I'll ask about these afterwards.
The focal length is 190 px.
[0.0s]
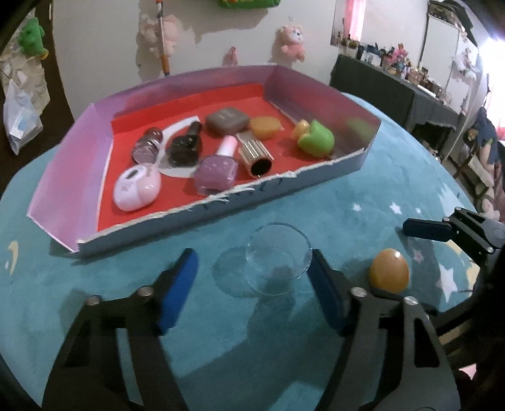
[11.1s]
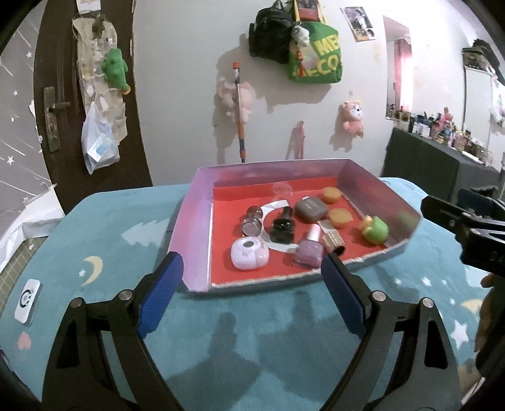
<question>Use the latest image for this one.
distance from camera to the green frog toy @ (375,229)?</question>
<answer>Its depth is about 23.7 cm.</answer>
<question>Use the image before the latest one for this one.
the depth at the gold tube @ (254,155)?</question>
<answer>Approximately 17.3 cm.</answer>
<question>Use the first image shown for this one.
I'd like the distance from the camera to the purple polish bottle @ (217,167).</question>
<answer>The depth is 16.3 cm.</answer>
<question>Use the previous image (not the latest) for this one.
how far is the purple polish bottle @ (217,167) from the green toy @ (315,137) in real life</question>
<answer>I'd say 10.6 cm.</answer>
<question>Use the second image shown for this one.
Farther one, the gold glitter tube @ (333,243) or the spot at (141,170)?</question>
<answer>The spot at (141,170), by depth.</answer>
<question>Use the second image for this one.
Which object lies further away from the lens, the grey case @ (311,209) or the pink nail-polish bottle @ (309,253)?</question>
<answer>The grey case, by depth.</answer>
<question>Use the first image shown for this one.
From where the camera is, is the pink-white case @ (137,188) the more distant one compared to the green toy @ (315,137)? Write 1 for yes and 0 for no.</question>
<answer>0</answer>
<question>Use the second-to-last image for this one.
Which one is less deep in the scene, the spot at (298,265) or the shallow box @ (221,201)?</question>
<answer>The spot at (298,265), I think.</answer>
